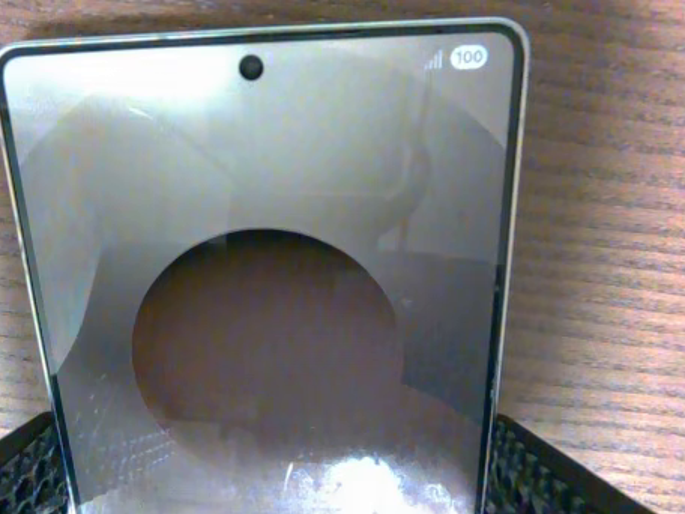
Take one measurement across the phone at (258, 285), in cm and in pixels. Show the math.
Physical size ~ 8.2 cm
Edges: (30, 294), (506, 277)
Size in pixels = sqrt((506 - 30)**2 + (294 - 277)**2) = 476 px
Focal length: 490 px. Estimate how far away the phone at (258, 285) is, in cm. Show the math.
Depth = focal length * physical size / size in pixels = 490 * 8.2 / 476 = 8.4 cm
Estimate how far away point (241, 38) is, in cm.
7.3
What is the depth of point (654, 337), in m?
0.090
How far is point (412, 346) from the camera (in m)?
0.086
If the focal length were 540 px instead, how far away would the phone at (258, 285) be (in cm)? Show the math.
Depth = focal length * physical size / size in pixels = 540 * 8.2 / 476 = 9.3 cm
